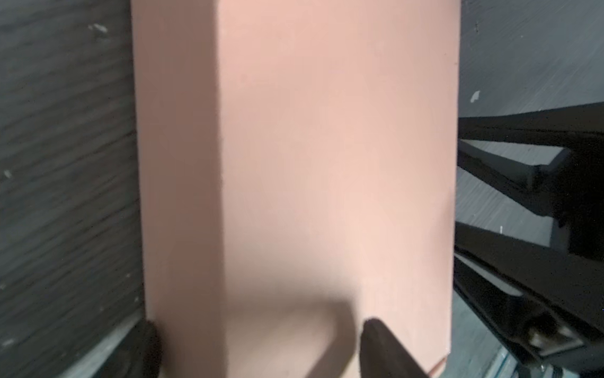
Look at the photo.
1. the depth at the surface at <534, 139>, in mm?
170 mm
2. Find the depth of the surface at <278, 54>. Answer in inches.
3.0 in
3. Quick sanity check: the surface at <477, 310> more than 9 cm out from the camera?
yes
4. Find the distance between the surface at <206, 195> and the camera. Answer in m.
0.073 m
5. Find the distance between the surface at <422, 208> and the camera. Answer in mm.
127 mm
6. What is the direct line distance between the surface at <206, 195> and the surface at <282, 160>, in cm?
1.9 cm
